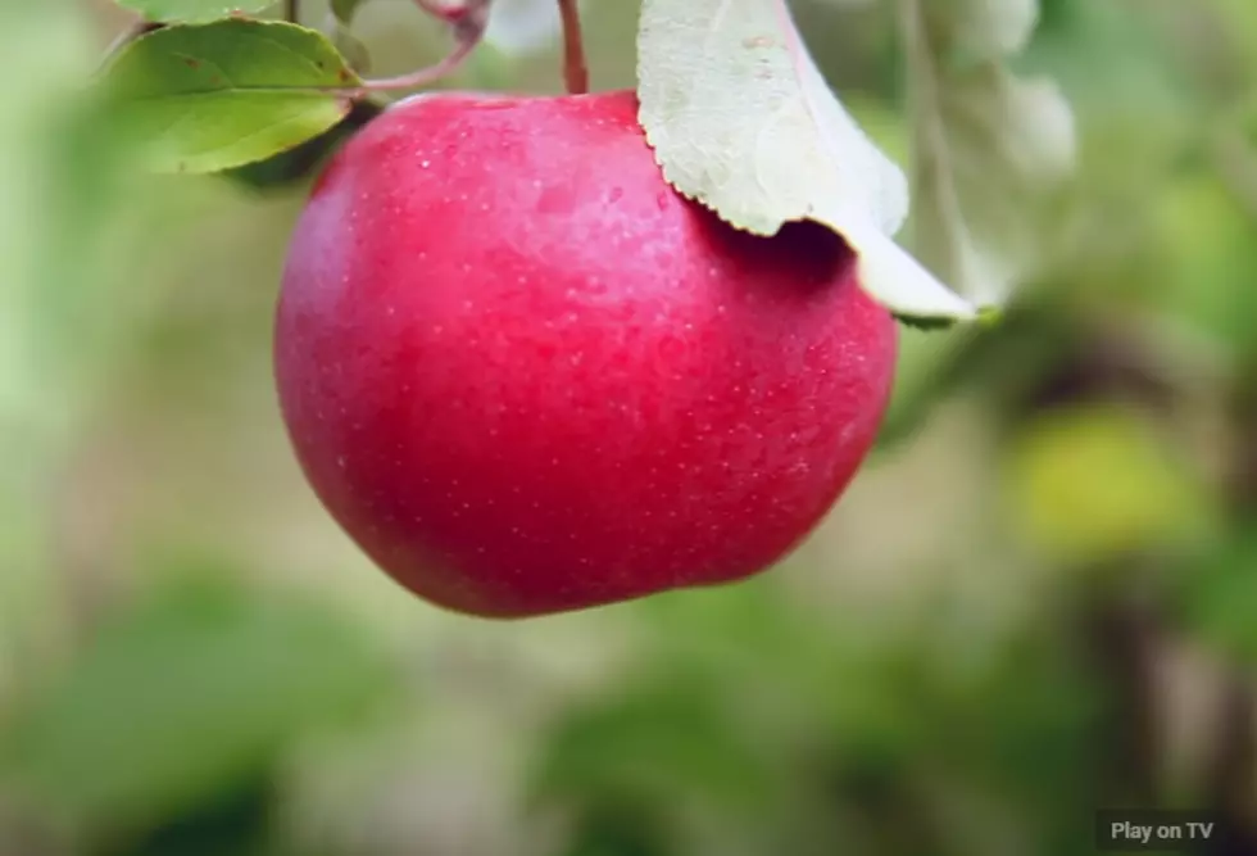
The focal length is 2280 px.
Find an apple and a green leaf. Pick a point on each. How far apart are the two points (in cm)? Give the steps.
Apple: at (562, 363), depth ≈ 28.2 cm
Green leaf: at (226, 94), depth ≈ 29.5 cm
Offset across the image ≈ 5.6 cm
Depth offset = 29.5 - 28.2 = 1.3 cm
Total distance = √(offset across the image² + depth offset²) = √(5.6² + 1.3²) = 5.7 cm
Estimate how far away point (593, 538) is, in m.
0.293
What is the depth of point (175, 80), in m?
0.293
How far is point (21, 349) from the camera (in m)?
0.209
